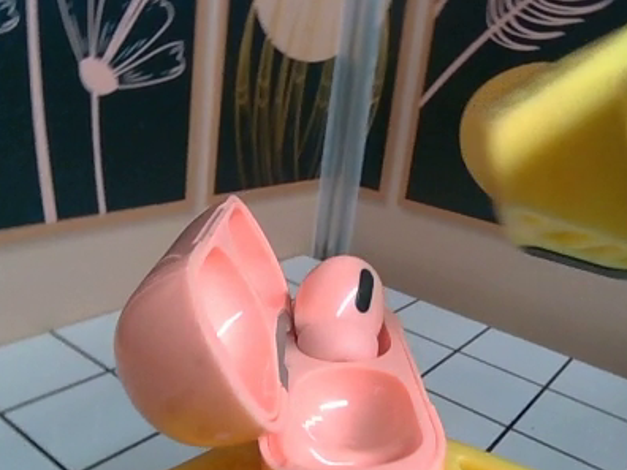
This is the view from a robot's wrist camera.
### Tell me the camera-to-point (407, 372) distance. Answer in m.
0.086

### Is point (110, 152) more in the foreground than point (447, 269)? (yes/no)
Yes

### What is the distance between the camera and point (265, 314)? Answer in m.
0.088

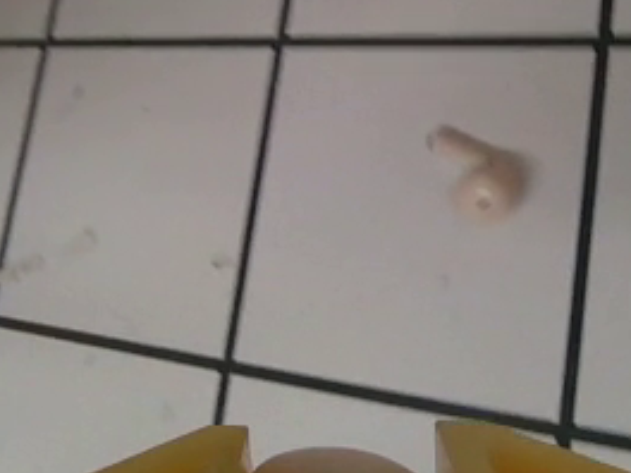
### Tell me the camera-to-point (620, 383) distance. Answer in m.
0.232

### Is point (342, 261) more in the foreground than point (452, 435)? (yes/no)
No

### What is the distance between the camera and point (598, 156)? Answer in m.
0.242

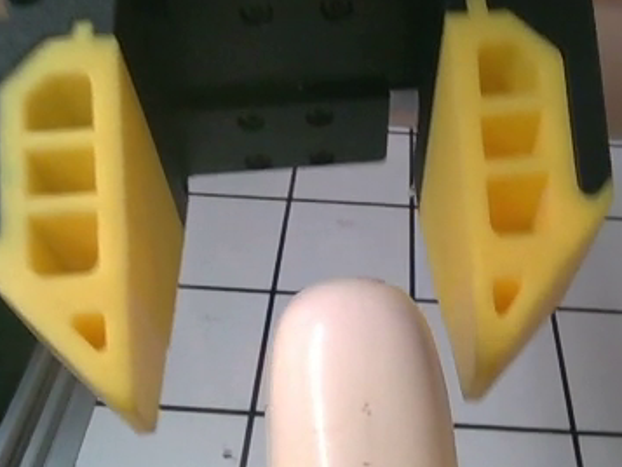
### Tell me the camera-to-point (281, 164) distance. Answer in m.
0.171

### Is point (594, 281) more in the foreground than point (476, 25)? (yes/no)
No

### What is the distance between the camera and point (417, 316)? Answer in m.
0.086

